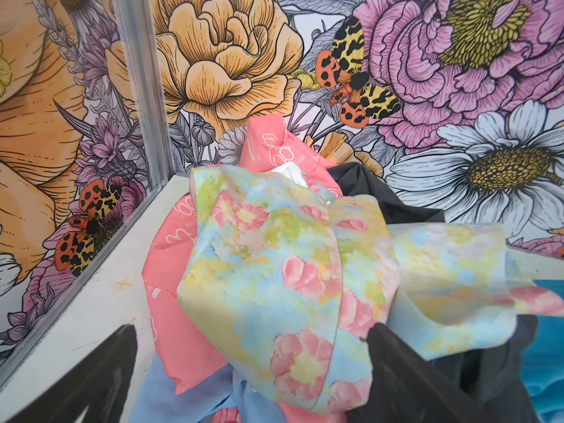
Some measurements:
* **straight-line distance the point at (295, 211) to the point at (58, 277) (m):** 0.356
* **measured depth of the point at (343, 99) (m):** 0.407
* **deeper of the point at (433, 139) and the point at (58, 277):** point at (433, 139)
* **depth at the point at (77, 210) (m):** 0.320
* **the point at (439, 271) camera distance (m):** 0.242
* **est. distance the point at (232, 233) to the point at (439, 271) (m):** 0.195
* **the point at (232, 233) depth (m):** 0.208
